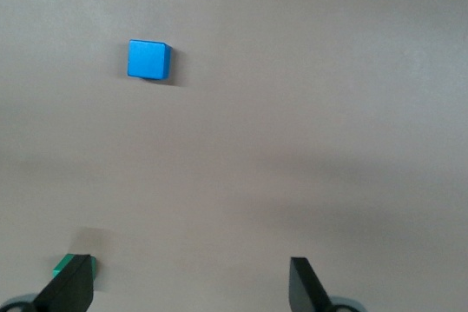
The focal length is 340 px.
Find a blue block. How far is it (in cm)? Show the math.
Location: (148, 56)
Edge pixels: (128, 58), (169, 61)
Size in the image = √((169 - 128)² + (61 - 58)²) = 41 px
Actual size ≈ 5.5 cm
Distance from the camera = focal length × actual size / size in the image = 340 × 5.5 / 41 = 45.6 cm
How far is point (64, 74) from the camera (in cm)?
51.0
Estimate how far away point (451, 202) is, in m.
0.540
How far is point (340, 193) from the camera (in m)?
0.541
